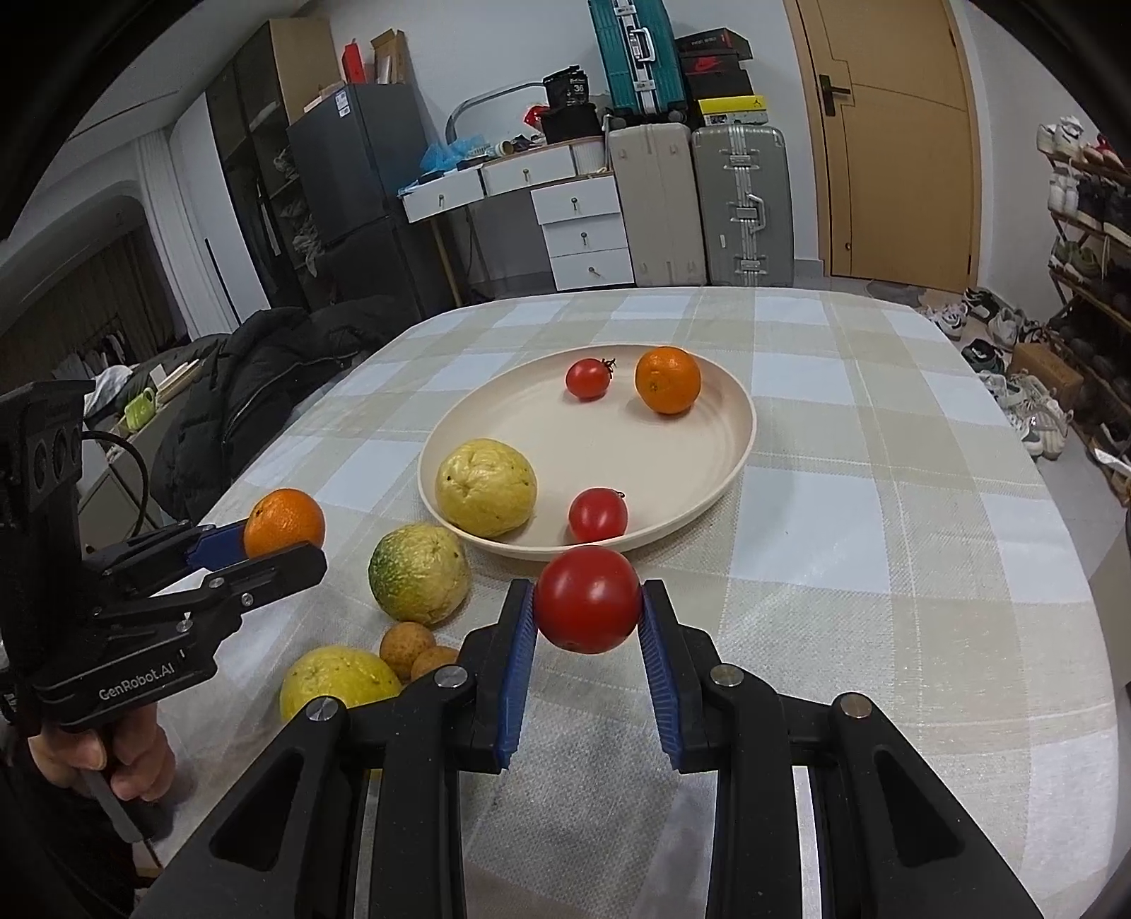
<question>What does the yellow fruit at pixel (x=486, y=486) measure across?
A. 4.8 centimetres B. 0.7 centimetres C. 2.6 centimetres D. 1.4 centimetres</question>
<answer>A. 4.8 centimetres</answer>
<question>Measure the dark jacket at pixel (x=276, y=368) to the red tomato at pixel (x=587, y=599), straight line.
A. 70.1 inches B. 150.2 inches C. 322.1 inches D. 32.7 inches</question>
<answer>D. 32.7 inches</answer>
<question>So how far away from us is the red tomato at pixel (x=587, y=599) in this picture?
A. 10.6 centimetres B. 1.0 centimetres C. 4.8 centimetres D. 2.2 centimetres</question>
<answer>A. 10.6 centimetres</answer>
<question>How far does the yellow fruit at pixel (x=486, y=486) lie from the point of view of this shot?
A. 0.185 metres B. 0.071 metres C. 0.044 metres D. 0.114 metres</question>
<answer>A. 0.185 metres</answer>
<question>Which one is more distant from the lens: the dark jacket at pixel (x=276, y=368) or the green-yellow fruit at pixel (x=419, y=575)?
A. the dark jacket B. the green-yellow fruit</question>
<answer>A. the dark jacket</answer>
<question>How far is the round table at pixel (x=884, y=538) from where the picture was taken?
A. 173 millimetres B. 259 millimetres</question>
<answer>A. 173 millimetres</answer>
